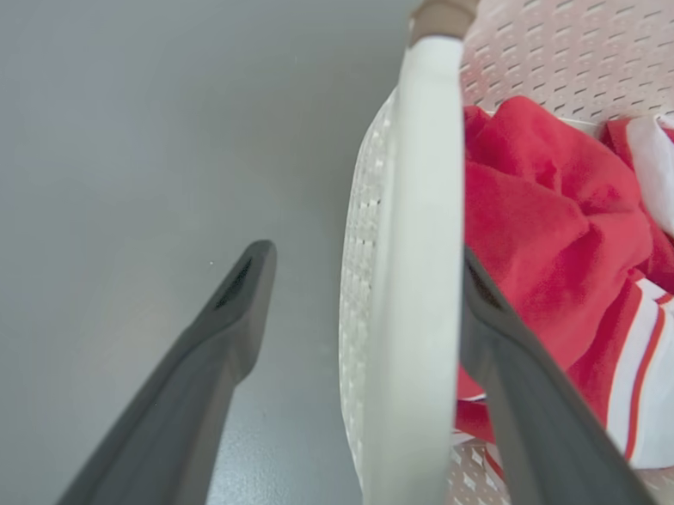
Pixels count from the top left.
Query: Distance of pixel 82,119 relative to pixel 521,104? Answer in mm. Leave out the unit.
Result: 210
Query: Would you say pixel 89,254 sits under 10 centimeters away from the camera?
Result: No
